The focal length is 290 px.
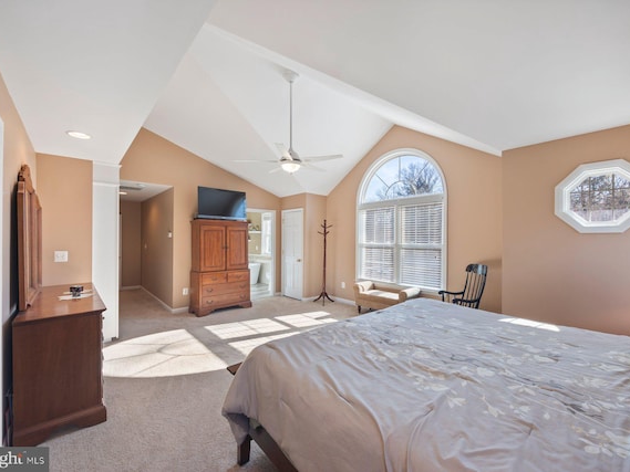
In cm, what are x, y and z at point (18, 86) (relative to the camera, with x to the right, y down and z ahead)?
(-184, -93, 185)

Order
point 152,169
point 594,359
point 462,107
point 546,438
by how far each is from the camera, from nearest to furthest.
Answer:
point 546,438 < point 594,359 < point 462,107 < point 152,169

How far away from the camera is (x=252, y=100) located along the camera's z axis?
3.86m

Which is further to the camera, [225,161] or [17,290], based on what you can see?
[225,161]

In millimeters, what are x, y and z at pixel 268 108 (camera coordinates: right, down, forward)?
(-636, -1773, 4000)

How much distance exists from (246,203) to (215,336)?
2.86m

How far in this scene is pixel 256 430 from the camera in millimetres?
1613

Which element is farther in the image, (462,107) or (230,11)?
(462,107)

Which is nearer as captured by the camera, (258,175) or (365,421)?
(365,421)

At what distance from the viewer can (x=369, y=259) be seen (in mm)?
5471

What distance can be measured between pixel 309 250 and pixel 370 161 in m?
2.18

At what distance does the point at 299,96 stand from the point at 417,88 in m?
1.97

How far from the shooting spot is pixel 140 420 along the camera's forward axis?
2.16m

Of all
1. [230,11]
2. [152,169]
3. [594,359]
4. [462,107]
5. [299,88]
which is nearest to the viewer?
[594,359]

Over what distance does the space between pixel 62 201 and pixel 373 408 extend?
3.90 metres

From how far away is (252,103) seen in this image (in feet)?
12.8

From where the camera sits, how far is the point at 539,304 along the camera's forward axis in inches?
113

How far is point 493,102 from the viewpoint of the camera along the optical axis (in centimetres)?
228

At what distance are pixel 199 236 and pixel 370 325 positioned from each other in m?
3.84

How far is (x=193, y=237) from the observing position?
5.27 m

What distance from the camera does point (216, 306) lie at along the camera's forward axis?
511 centimetres

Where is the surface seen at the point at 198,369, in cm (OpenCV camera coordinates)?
(-117, 136, 294)

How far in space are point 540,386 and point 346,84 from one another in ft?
8.17
